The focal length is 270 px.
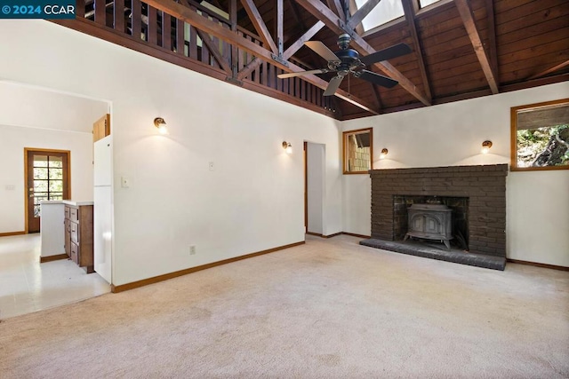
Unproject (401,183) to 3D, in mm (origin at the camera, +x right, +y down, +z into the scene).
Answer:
(2291, -122, 5203)

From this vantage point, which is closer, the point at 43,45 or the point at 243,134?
the point at 43,45

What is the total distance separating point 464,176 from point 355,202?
2289 mm

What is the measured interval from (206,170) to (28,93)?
4.57 m

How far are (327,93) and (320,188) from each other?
2903mm

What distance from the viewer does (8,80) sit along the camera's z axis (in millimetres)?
2393

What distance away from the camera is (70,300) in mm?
2791

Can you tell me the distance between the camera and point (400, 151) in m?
5.53

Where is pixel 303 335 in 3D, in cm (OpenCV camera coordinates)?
(16, 120, 217)

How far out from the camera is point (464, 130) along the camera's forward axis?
4.72m

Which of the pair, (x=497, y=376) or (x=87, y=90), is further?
(x=87, y=90)

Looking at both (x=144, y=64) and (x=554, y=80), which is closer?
(x=144, y=64)

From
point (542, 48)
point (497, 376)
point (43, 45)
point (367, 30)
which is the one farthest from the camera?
point (367, 30)

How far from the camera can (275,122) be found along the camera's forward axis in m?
4.77

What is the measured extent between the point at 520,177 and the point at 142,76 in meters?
5.62

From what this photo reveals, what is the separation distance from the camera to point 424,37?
4.43 m

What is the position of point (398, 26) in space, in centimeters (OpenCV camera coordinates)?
(190, -271, 441)

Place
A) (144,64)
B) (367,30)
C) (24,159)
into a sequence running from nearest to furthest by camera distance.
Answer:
1. (144,64)
2. (367,30)
3. (24,159)

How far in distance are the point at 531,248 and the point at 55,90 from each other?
6.58 meters

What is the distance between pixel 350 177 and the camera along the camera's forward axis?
6.30m

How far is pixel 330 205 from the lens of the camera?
6156 millimetres

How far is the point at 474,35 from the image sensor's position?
311 centimetres

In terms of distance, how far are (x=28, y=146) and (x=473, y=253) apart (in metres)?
9.68
